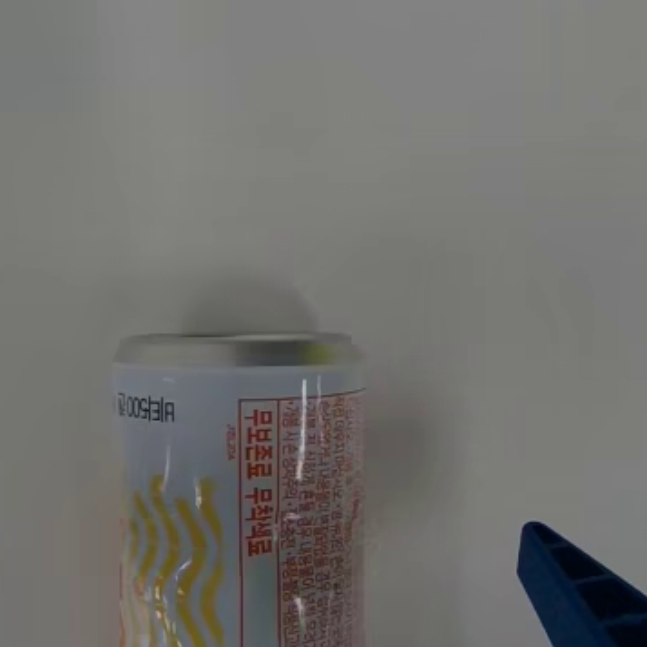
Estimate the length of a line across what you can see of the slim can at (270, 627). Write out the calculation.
Actual size ≈ 4.6 cm
Endpoints: (122, 630), (359, 626)
Apparent size = sqrt((359 - 122)^2 + (630 - 626)^2) = 237 px
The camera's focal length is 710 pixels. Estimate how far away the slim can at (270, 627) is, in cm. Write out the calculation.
Distance = focal length * actual size / apparent size = 710 * 4.6 / 237 = 13.8 cm
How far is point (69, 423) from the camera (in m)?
0.171
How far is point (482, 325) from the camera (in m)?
0.179
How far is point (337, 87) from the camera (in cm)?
17.5
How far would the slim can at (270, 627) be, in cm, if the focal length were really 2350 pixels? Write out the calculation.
Distance = focal length * actual size / apparent size = 2350 * 4.6 / 237 = 45.6 cm
